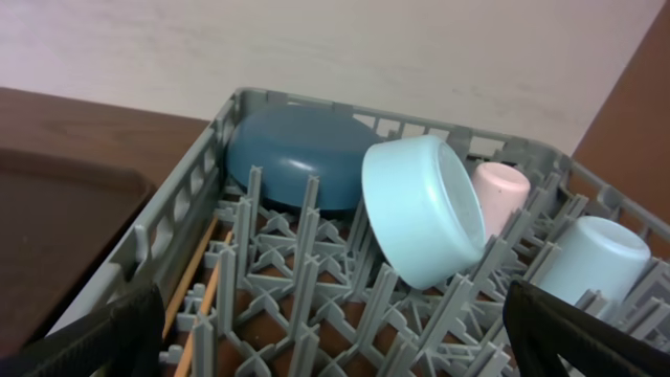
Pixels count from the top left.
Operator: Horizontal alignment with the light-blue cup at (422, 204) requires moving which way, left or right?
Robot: right
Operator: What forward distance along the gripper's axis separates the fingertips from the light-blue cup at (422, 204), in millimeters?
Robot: 116
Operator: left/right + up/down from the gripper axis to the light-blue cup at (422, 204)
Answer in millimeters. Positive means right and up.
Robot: [56, -27]
